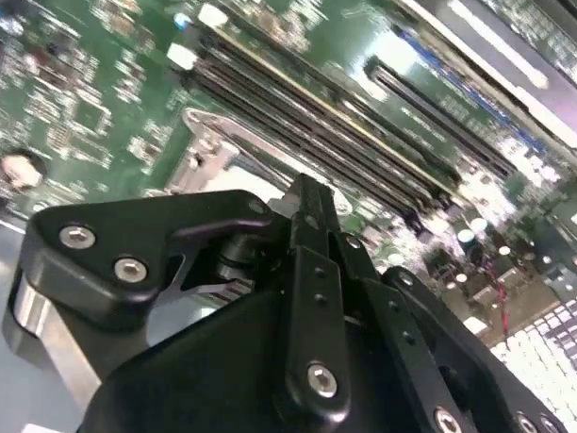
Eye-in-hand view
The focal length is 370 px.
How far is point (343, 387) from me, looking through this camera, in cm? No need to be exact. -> 6cm.
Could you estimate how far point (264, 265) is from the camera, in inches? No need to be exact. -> 4in.
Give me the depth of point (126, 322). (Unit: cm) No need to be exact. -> 7cm.
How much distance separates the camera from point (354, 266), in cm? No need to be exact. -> 11cm.
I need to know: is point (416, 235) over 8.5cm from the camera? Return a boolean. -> True
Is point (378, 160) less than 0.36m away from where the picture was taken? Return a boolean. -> True
